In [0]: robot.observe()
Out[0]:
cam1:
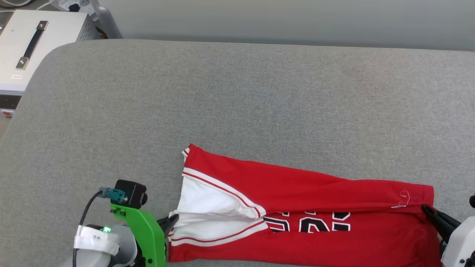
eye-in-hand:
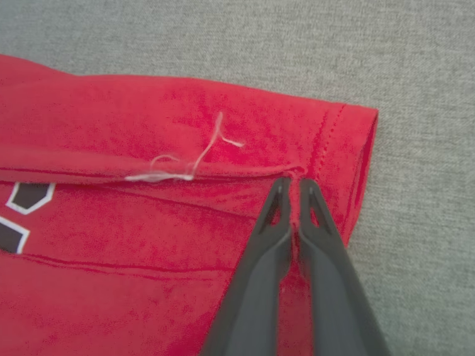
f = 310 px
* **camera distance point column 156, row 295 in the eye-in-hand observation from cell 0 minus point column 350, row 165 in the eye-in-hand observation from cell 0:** 2 cm
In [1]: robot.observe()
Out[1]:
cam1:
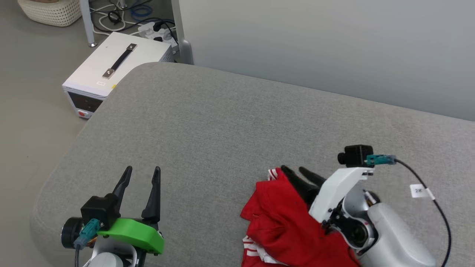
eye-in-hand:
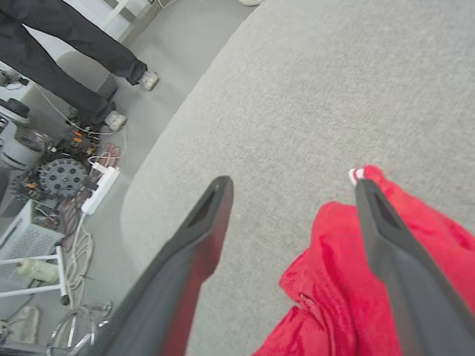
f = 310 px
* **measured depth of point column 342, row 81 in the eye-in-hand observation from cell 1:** 27 cm
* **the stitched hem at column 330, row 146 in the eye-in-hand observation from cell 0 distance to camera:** 11 cm
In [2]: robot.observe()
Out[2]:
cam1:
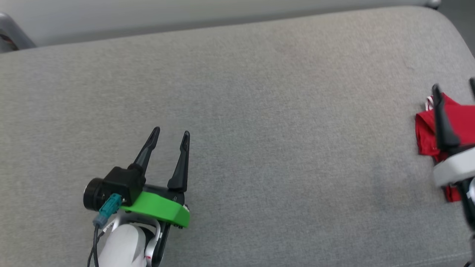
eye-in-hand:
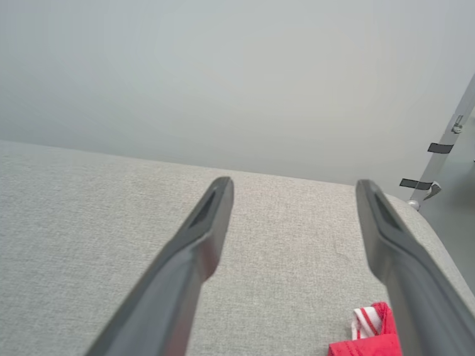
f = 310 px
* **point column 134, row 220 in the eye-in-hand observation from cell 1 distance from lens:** 46 cm
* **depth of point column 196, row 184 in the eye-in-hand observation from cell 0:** 13 cm
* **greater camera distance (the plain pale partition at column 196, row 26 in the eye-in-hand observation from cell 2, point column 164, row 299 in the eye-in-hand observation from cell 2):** The plain pale partition at column 196, row 26 in the eye-in-hand observation from cell 2
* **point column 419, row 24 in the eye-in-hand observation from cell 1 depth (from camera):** 23 cm
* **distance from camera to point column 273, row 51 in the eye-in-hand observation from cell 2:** 51 cm
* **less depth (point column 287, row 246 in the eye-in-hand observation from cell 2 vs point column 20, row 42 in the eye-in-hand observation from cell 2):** Point column 287, row 246 in the eye-in-hand observation from cell 2
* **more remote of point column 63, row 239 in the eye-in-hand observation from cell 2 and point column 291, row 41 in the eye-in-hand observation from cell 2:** Point column 291, row 41 in the eye-in-hand observation from cell 2
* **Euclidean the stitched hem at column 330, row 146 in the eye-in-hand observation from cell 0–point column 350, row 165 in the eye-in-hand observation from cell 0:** 1 cm
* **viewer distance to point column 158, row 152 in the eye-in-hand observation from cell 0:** 14 cm
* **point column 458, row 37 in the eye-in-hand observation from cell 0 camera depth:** 11 cm
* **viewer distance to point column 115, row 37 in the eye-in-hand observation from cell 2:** 56 cm
